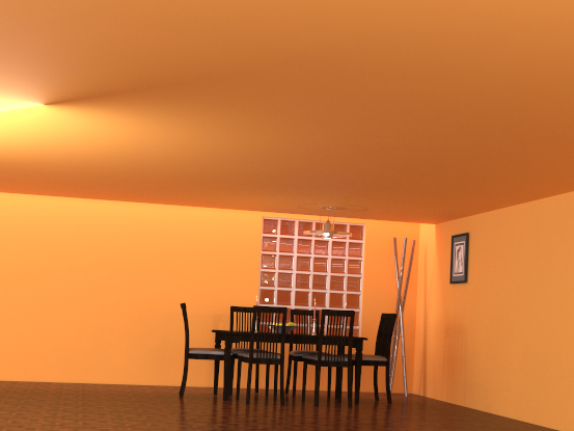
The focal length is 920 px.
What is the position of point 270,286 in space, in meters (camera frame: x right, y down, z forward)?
(-0.17, 0.71, 9.19)

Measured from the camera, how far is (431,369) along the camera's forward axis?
897 cm

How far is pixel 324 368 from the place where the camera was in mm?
9216

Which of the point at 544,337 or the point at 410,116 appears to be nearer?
the point at 410,116

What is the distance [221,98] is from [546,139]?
5.83ft

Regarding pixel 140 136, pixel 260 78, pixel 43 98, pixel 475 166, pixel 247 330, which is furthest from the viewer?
pixel 247 330

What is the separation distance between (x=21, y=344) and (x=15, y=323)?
0.67 feet

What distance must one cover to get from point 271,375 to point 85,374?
1.81 metres

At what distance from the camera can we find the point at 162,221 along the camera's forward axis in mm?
9004

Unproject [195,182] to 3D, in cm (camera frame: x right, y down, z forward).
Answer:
(-70, -25, 708)

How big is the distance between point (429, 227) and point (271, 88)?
17.9 ft

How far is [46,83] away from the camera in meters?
4.22

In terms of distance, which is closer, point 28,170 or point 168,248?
point 28,170

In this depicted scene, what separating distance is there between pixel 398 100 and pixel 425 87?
26cm

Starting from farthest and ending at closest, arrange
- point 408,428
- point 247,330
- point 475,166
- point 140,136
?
point 247,330
point 408,428
point 475,166
point 140,136

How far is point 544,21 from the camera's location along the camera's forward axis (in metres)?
3.06

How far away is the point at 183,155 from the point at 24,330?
357 cm

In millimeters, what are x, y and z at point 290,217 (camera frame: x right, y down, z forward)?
(31, 24, 9289)

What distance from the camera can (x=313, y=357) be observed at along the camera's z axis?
25.1 feet

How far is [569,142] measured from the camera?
4956 mm

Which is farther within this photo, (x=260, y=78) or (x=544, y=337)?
(x=544, y=337)

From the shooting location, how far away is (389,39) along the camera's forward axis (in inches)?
131

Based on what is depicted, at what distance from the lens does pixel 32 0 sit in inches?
122
